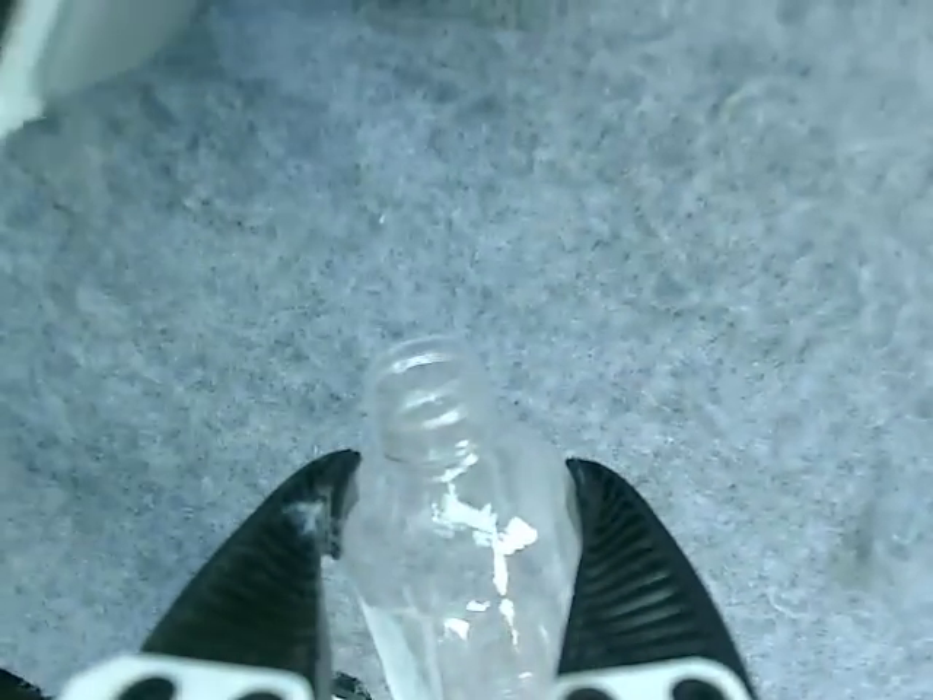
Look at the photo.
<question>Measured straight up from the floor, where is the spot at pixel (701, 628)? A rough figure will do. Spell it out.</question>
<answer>Four inches.</answer>
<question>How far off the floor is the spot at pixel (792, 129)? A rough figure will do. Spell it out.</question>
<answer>Zero inches.</answer>
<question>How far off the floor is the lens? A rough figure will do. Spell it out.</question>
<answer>Seven inches.</answer>
